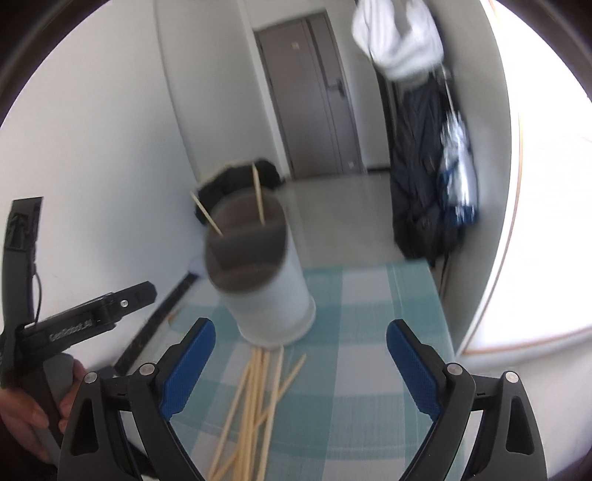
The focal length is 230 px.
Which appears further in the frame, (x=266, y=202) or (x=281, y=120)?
(x=281, y=120)

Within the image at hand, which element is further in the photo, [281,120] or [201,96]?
[281,120]

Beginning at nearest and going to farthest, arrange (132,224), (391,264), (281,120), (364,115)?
(391,264), (132,224), (364,115), (281,120)

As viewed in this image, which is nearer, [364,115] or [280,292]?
[280,292]

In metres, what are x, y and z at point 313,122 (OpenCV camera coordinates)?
(0.129, -1.459, 2.164)

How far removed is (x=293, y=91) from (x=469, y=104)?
7.624 feet

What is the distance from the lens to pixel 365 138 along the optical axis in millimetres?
2124

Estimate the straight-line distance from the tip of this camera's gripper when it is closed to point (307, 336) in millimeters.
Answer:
174

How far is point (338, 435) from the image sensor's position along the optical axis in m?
0.170

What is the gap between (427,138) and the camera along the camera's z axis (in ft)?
1.208

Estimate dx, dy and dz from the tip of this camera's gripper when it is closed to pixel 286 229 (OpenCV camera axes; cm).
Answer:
(-1.9, -6.8, 12.7)

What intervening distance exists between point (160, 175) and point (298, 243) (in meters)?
0.901

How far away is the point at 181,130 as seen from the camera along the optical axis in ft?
3.629

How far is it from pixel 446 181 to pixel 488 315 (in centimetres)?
29.5

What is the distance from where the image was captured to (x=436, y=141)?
14.22 inches

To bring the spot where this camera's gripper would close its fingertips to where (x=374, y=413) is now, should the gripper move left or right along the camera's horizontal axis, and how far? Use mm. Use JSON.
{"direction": "right", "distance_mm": 71}

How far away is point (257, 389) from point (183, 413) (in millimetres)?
109

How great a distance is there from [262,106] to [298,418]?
2.617 metres

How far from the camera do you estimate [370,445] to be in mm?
153

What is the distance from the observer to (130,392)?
0.050m

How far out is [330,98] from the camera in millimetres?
1954

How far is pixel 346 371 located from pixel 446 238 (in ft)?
1.314

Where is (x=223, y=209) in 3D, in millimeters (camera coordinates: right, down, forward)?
(-103, -63, 285)

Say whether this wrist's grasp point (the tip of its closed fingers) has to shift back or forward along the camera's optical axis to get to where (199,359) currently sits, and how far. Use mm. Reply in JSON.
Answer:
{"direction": "back", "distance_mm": 43}

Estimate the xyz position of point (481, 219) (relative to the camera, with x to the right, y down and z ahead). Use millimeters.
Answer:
(345, -72, 333)

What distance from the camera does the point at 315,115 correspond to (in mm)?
2110

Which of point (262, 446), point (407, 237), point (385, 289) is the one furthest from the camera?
point (407, 237)
